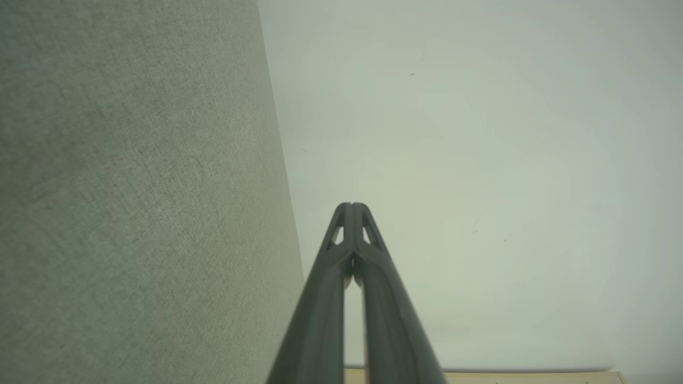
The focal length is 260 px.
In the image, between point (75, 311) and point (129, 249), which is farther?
point (129, 249)

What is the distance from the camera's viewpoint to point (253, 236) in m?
0.301

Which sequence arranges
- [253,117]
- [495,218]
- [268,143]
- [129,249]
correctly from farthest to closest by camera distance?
[495,218]
[268,143]
[253,117]
[129,249]

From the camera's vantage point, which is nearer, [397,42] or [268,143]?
[268,143]

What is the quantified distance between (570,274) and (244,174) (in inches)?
32.53

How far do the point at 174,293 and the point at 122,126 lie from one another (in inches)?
4.48

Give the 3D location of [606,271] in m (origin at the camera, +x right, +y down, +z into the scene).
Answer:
(0.686, 0.178, 0.631)

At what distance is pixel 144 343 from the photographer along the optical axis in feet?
0.503

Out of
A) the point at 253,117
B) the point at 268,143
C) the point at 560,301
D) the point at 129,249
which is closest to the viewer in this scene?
the point at 129,249

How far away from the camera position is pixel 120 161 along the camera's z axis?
13.3cm

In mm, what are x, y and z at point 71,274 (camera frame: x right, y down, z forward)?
(-126, 33, 111)

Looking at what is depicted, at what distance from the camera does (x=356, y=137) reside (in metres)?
0.535

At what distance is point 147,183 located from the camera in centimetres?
15.0

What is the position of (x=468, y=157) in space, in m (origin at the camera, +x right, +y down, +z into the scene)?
(0.263, -0.095, 0.533)

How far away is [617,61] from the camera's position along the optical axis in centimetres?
42.2

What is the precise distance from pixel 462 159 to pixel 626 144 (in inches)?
12.61

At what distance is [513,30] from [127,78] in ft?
1.806

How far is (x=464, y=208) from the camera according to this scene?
592 mm

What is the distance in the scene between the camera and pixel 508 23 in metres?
0.419

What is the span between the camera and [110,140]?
126 mm

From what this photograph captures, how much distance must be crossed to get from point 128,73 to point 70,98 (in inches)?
1.43

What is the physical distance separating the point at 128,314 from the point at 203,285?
66 mm

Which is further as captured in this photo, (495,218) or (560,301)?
(560,301)
